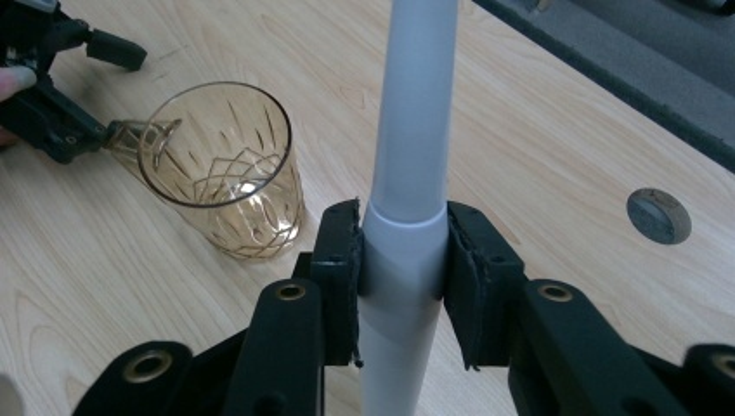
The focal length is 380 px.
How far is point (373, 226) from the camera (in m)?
0.086
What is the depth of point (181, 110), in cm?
20.9
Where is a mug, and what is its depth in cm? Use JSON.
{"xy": [221, 163], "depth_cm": 26.4}
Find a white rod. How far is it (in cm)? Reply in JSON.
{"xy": [416, 104], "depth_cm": 7.2}
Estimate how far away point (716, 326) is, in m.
0.261
